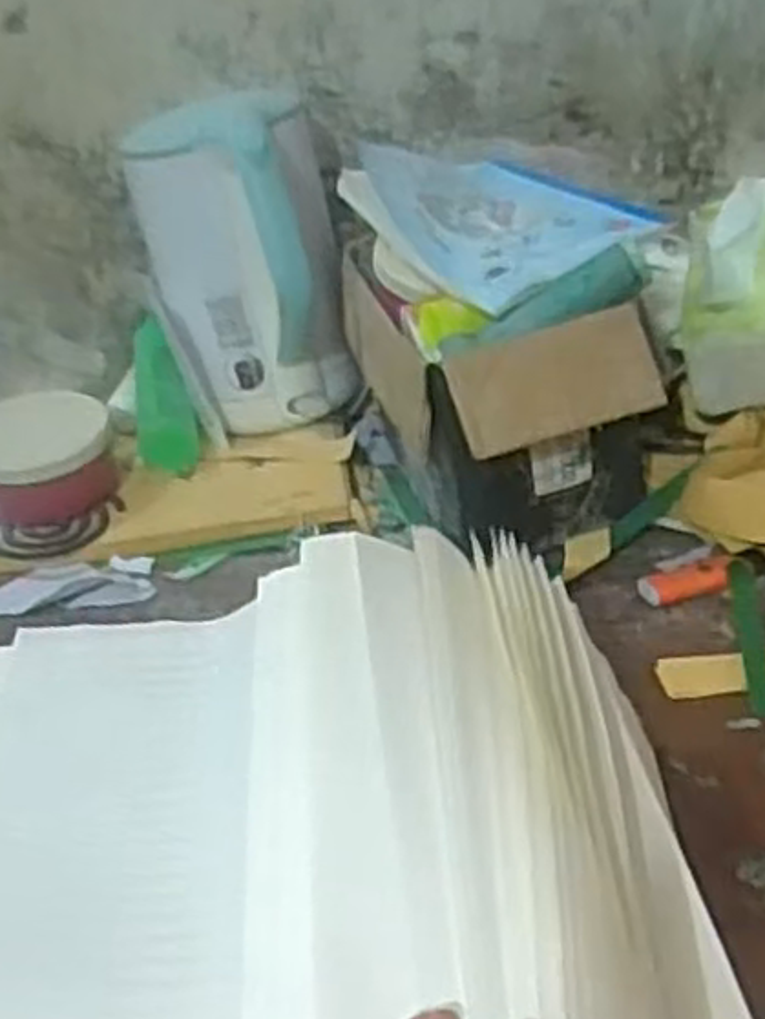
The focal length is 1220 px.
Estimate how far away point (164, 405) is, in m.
0.967
